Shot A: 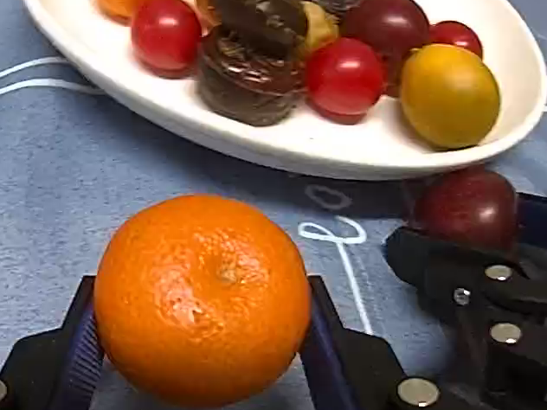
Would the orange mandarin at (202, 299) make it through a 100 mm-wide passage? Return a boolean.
True
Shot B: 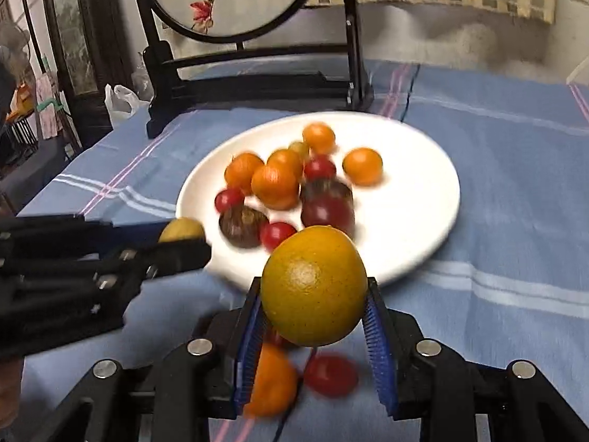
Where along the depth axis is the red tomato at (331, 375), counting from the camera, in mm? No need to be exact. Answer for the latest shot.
159 mm
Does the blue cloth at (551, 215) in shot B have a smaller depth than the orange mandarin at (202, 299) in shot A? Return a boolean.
False
